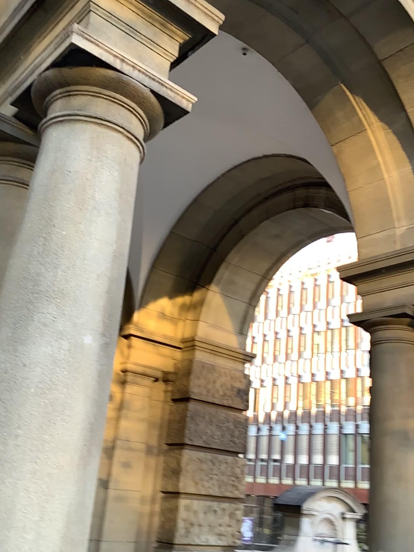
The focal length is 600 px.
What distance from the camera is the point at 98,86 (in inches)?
82.2

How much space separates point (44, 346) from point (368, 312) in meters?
3.19

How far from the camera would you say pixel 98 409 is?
5.96 feet

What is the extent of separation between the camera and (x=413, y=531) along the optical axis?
3819mm

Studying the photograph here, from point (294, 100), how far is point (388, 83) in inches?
30.8

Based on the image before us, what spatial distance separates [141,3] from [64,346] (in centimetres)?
130

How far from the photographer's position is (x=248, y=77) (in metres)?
4.68

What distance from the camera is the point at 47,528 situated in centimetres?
162

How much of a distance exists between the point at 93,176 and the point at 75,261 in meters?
0.31

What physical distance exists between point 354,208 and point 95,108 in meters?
3.15

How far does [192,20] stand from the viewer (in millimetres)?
2291

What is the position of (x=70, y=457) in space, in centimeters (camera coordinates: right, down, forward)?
(-38, 50, 169)

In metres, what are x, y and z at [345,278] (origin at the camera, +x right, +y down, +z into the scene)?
(1.09, 0.02, 4.71)

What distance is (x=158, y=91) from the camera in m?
2.17

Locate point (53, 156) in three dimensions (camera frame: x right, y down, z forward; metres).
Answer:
(-0.51, -0.40, 2.02)

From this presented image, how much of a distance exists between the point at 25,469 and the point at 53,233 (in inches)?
27.6

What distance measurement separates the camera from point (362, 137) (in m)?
4.60

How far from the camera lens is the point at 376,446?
4070 mm
